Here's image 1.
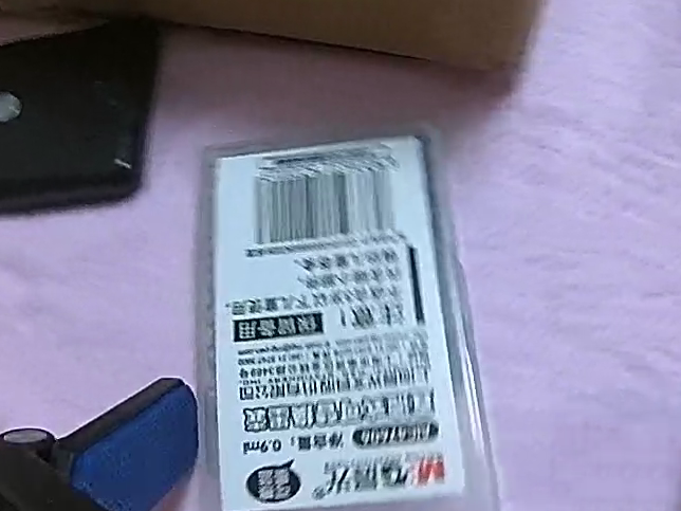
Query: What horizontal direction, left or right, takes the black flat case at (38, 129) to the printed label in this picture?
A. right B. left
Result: A. right
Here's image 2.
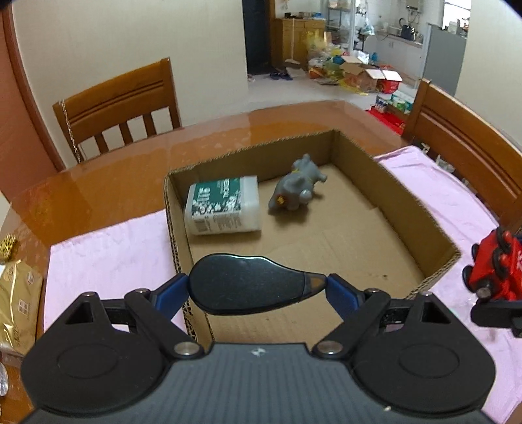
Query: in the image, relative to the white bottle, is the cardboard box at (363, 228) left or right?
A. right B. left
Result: A. right
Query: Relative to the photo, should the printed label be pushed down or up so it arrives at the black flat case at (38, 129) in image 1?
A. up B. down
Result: A. up
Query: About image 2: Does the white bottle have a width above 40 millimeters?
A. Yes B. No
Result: A. Yes
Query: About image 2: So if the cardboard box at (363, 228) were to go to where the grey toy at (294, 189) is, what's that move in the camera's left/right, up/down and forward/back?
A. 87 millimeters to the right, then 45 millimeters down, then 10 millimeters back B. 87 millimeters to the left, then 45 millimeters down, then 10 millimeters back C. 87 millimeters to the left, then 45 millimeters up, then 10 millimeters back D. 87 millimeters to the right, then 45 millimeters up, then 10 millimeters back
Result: C. 87 millimeters to the left, then 45 millimeters up, then 10 millimeters back
